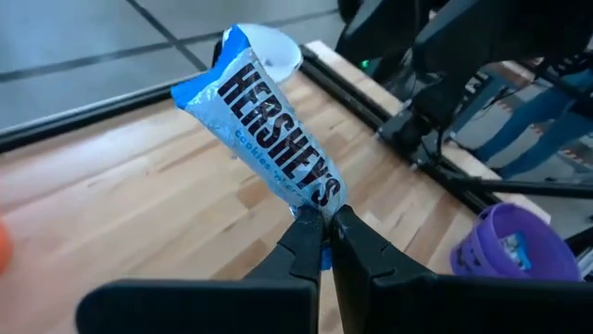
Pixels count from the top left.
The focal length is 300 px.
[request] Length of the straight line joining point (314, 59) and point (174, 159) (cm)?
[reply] 47.9 centimeters
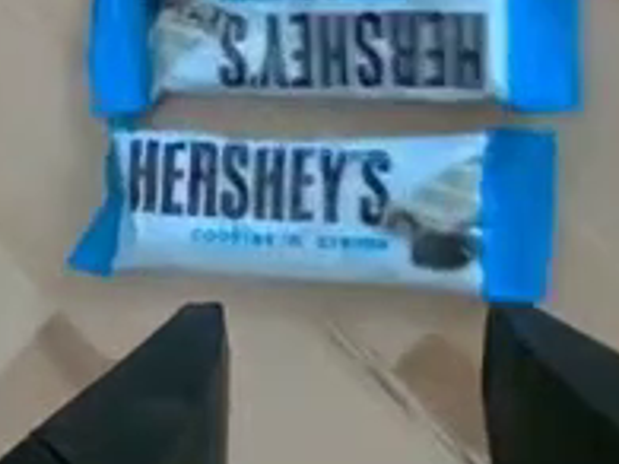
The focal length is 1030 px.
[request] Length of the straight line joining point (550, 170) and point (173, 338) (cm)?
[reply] 11.8 centimeters
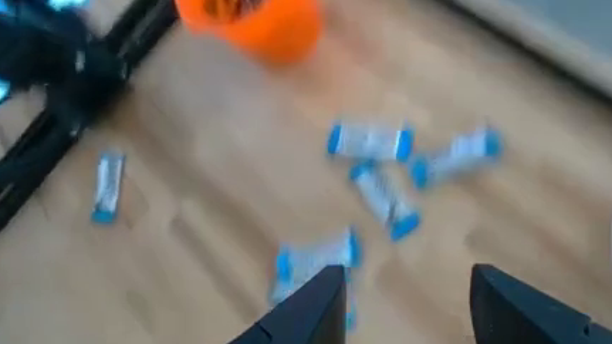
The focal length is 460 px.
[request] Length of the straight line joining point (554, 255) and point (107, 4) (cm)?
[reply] 74.1 centimeters
